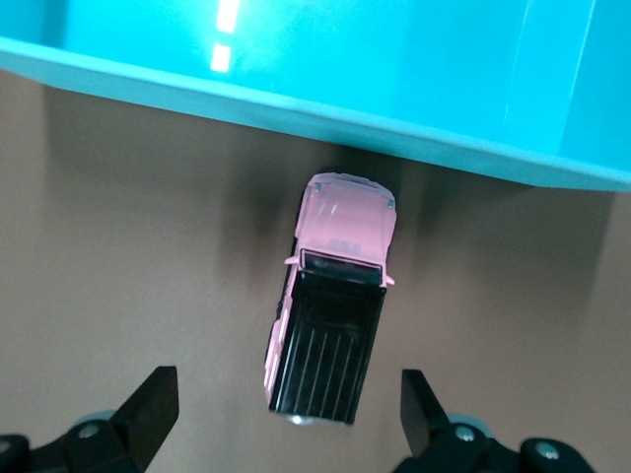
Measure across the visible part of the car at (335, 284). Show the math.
Actual size ≈ 12.8 cm
Opposite edges: (298, 423), (364, 179)
Size in pixels = sqrt((364 - 298)^2 + (423 - 179)^2) = 253 px
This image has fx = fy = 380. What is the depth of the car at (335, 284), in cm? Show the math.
Depth = focal length * actual size / size in pixels = 380 * 12.8 / 253 = 19.2 cm
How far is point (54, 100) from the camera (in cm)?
20.4
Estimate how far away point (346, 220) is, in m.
0.19
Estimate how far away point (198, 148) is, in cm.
21.2
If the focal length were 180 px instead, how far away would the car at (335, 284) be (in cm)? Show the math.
Depth = focal length * actual size / size in pixels = 180 * 12.8 / 253 = 9.1 cm
